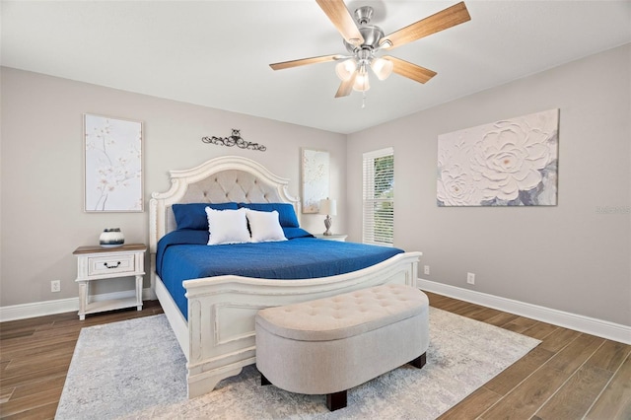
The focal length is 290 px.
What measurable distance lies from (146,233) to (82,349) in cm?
150

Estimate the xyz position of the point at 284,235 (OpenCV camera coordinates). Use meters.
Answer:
(-0.39, 0.32, 3.61)

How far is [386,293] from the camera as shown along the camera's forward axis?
2.08 meters

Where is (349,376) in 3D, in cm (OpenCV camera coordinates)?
(18, 89, 153)

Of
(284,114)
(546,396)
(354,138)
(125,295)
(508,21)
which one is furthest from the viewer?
(354,138)

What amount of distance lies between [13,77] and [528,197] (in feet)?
17.2

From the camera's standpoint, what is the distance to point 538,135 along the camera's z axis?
2.81 meters

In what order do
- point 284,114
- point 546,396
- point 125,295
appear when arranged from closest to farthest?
point 546,396
point 125,295
point 284,114

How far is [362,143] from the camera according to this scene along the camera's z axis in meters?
4.96

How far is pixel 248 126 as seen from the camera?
4.17 metres

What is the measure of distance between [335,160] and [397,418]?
4157 mm

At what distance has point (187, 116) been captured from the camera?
3.70 m

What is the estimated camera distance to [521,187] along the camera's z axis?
9.61 feet

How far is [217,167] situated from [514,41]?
3.39 m

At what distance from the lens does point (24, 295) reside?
2838 mm

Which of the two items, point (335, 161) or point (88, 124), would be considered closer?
point (88, 124)

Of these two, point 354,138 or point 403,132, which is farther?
point 354,138

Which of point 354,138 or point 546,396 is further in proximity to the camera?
point 354,138

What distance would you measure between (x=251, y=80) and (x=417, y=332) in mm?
2783

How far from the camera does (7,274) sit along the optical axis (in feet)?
9.09

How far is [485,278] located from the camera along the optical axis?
324 cm

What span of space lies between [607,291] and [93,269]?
4.69 meters

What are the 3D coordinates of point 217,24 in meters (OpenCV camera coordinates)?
(-0.72, -1.37, 2.11)
